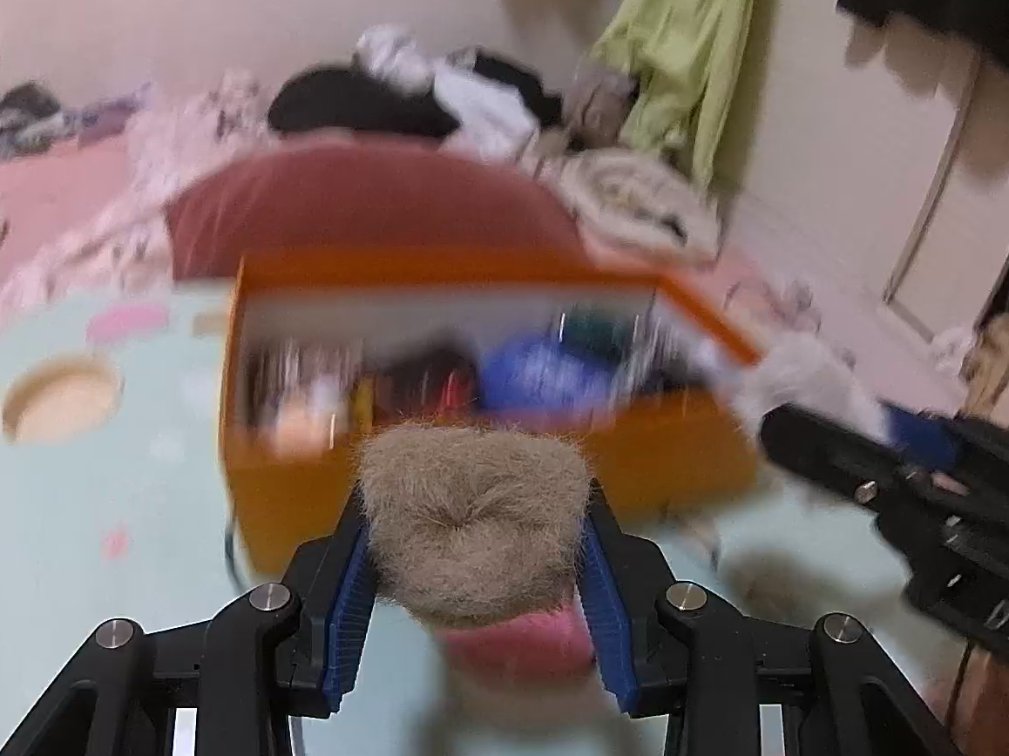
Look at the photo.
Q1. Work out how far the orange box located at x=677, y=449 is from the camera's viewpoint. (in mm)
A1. 201 mm

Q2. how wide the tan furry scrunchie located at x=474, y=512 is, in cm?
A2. 4.3 cm

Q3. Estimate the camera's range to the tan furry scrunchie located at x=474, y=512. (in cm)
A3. 10.4 cm

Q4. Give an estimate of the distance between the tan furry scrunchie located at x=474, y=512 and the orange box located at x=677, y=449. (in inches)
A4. 5.0 in

